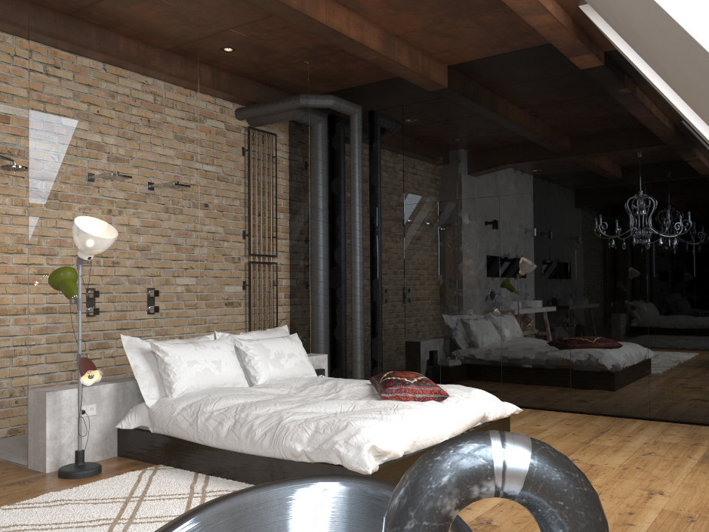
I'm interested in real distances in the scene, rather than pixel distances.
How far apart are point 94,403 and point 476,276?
3675mm

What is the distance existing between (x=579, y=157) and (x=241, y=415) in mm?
3818

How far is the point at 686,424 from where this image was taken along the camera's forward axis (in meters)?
5.40

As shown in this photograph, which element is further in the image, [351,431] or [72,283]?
[72,283]

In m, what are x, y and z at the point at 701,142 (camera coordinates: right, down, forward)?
(2.82, -1.00, 5.40)

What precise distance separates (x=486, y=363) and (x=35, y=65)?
4516mm

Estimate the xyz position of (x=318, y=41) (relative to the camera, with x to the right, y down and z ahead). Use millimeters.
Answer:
(-328, -2031, 6112)

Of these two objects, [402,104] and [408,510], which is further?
[402,104]

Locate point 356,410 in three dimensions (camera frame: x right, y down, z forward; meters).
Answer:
(0.01, 0.88, 4.06)

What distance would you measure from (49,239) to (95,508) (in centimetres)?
186

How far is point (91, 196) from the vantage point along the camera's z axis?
15.4ft

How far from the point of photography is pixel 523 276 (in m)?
6.25

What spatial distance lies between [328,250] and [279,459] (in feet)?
13.5

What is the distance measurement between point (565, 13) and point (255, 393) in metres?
3.59

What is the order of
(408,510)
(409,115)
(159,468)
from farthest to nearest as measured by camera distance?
(409,115)
(159,468)
(408,510)

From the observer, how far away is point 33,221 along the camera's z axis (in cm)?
434

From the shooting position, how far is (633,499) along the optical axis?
11.3 feet

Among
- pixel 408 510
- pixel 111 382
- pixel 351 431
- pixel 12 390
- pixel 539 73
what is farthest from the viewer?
pixel 539 73

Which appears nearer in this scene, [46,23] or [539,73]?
[46,23]

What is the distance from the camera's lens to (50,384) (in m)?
4.40

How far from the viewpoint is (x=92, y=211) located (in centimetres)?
468

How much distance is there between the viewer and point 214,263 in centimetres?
558

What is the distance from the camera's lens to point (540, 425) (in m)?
5.37
